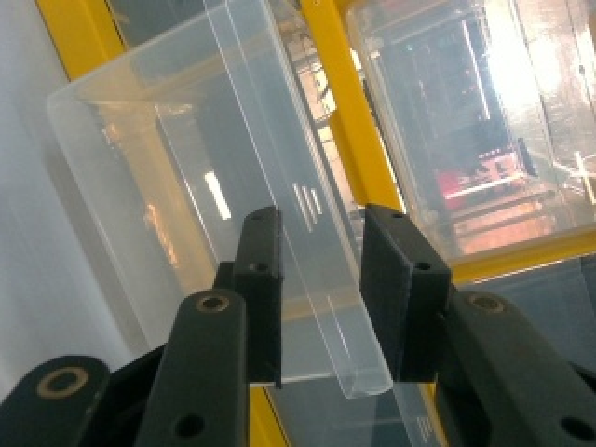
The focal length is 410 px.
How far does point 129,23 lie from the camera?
0.596 ft

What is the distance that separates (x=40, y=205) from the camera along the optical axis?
0.149 meters

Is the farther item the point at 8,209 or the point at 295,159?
the point at 8,209

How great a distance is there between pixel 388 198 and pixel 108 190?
0.372 feet

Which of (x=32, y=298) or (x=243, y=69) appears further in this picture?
(x=32, y=298)

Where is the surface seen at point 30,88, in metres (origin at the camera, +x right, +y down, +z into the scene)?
(-0.109, -0.055, 0.160)

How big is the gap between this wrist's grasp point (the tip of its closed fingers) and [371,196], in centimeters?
6.2

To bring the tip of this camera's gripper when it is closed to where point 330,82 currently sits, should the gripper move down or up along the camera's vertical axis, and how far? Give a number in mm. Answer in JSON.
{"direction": "up", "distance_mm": 62}

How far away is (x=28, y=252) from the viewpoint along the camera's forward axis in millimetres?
140

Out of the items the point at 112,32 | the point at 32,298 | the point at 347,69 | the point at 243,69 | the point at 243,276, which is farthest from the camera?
the point at 112,32

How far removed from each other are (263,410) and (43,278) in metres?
0.124

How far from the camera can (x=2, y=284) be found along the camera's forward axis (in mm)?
129

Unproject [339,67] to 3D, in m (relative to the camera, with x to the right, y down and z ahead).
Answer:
(0.016, -0.060, 0.157)

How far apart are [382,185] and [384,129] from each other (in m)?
0.022

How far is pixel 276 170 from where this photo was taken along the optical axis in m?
0.110

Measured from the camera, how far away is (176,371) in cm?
5.4

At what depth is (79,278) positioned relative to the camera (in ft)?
0.513

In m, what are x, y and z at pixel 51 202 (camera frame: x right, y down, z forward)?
(-0.096, -0.008, 0.154)

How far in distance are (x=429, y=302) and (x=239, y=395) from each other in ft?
0.139

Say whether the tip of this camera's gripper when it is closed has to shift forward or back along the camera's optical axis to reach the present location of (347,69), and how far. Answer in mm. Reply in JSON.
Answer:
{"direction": "forward", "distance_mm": 45}

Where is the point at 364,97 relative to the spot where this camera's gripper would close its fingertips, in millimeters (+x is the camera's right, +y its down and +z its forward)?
(20, -56, 47)

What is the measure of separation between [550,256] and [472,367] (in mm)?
126

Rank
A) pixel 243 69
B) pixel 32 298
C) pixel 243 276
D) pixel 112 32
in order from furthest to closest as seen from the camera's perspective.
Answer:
pixel 112 32
pixel 32 298
pixel 243 69
pixel 243 276

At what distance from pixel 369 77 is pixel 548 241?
99 mm

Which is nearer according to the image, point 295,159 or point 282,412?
point 295,159

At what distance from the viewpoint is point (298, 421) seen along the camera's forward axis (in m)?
0.217

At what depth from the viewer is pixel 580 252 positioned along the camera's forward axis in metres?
0.158
